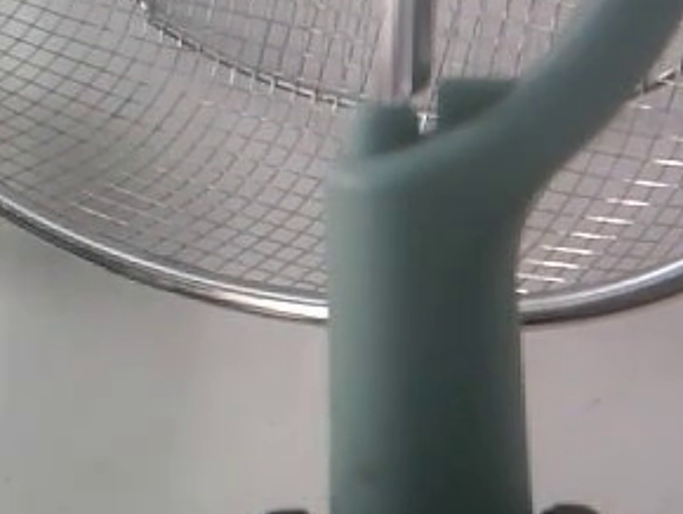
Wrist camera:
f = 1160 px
Compare point (60, 302) with point (342, 442): which one is closer to the camera?
Answer:
point (342, 442)
distance from point (493, 137) to point (253, 215), in meters? Round it.
Answer:
0.22
Depth of point (507, 397) from the viewer, in meters? Round it.
Answer:
0.11
What's the range from the camera to point (493, 137), in meters? Round it.
Answer:
0.10
Need the camera-distance difference: point (253, 215) minus point (448, 133). Report lengths in meters. Round it.
Answer:
0.21
Can you tell if point (126, 15) is more than 0.69 m away from the camera? Answer yes or no.
Answer:
No.
How far are point (507, 397) and point (60, 302) from each other, in meters? Round it.
Answer:
0.27
